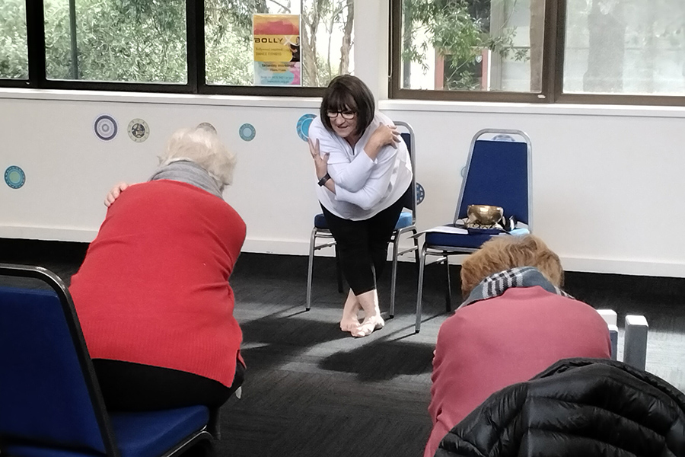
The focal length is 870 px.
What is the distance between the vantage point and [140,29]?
518cm

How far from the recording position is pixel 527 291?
1.69 metres

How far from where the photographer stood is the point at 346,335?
12.1 ft

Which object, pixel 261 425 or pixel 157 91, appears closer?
pixel 261 425

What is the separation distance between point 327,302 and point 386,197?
721mm

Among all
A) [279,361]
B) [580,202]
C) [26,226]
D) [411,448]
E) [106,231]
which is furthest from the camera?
[26,226]

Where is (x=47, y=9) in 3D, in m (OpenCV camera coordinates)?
(-1.79, -1.33, 5.26)

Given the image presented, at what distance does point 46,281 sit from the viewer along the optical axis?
4.96 ft

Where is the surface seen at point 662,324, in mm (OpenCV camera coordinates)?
(1430, 427, 3879)

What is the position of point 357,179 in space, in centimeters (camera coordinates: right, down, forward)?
(6, -20, 360)

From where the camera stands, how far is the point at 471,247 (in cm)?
365

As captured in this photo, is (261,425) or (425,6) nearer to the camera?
(261,425)

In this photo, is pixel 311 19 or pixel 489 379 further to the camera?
pixel 311 19

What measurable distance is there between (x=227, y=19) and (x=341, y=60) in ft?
2.33

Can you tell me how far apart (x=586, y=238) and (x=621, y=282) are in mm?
283

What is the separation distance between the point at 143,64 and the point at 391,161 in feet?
7.15

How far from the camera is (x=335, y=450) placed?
2584mm

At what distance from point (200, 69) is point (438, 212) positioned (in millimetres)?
1641

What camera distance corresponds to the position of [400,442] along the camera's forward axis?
2633mm

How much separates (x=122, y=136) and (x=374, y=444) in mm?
3027

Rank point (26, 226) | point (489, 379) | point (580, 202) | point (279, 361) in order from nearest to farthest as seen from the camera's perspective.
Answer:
point (489, 379) → point (279, 361) → point (580, 202) → point (26, 226)

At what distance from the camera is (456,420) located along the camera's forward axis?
1667 mm

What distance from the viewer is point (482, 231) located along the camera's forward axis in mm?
3666
